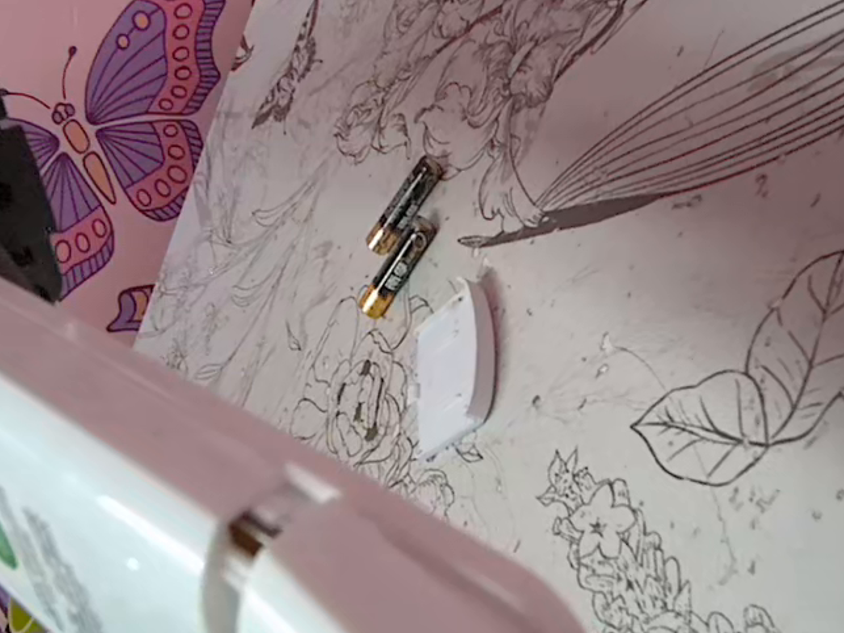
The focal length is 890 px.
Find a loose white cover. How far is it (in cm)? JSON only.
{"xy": [453, 371], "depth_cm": 30.0}
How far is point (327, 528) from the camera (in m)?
0.082
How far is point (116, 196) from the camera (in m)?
0.700
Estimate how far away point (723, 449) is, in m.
0.204
